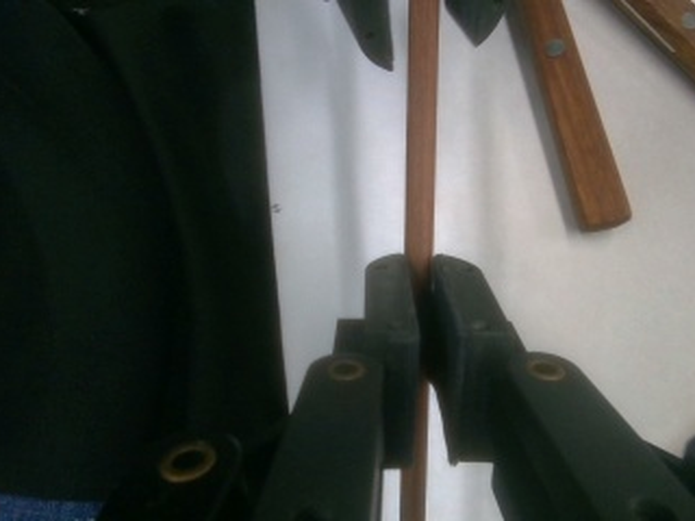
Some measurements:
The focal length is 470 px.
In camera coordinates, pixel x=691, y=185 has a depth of 157mm.
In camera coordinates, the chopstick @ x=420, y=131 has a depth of 89mm.
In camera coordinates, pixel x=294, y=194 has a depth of 162mm.
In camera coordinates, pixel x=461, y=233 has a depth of 159mm.
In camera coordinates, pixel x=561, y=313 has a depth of 155mm.
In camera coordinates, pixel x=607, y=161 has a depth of 147mm.
